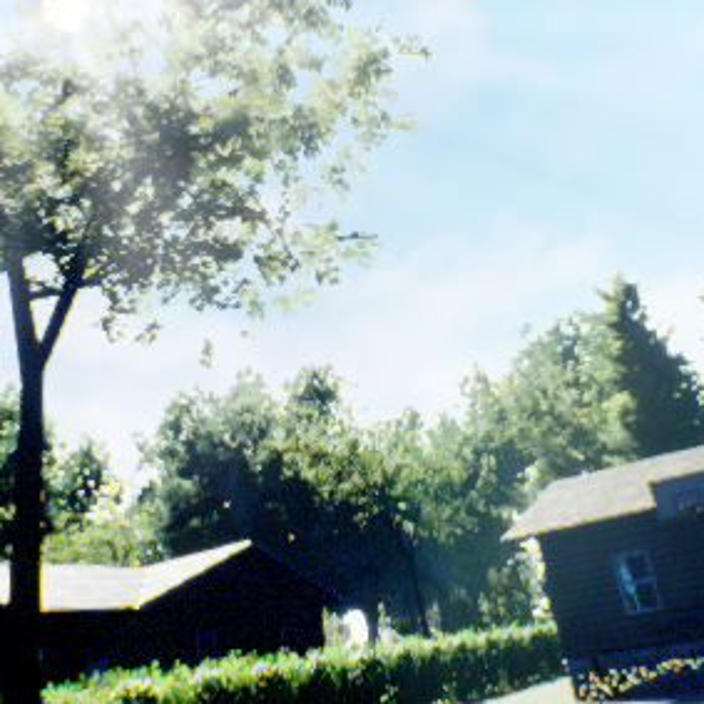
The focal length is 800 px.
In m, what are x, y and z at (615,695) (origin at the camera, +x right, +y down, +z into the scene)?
(6.98, 8.84, 22.30)

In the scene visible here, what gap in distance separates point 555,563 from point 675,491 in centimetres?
462

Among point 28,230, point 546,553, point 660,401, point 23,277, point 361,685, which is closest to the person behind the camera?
point 28,230

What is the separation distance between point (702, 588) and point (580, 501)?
4.34 metres

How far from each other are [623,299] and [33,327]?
49.6 m

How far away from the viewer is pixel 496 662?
36.4 m

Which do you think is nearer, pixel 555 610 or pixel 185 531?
pixel 555 610

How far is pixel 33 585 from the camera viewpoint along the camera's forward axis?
15.7 meters

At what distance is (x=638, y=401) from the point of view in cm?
5538

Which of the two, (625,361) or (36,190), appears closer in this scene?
(36,190)

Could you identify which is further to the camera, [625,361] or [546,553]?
[625,361]

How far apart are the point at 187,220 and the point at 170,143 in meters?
8.54

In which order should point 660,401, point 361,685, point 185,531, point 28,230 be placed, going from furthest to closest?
point 185,531
point 660,401
point 361,685
point 28,230

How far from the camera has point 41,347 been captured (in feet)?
57.7

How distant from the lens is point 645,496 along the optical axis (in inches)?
932

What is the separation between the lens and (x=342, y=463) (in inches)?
2774

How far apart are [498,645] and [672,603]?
52.9 ft

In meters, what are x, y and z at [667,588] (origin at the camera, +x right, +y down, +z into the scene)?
(8.77, 6.35, 23.01)

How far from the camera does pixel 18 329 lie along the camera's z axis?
18046mm

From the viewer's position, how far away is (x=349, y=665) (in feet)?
88.3

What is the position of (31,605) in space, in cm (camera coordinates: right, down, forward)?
(-592, 455, 1550)

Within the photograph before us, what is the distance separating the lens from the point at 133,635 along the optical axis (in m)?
28.1

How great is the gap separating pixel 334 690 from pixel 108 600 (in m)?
7.57
